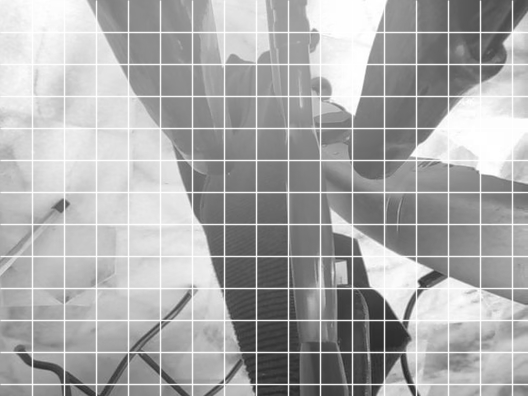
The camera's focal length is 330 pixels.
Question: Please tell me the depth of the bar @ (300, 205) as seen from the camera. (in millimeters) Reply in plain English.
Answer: 93 millimetres.

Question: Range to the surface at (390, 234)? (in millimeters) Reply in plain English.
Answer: Roughly 292 millimetres.

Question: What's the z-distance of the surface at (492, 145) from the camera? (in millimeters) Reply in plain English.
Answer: Depth: 942 millimetres.

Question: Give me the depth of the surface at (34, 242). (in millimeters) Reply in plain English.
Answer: That's 847 millimetres.

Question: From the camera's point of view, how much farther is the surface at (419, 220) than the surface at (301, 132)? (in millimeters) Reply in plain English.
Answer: 157 millimetres more distance.

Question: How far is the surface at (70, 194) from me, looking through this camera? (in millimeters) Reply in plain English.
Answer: I'd say 800 millimetres.

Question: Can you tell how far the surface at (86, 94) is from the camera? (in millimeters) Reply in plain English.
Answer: Somewhere near 699 millimetres.

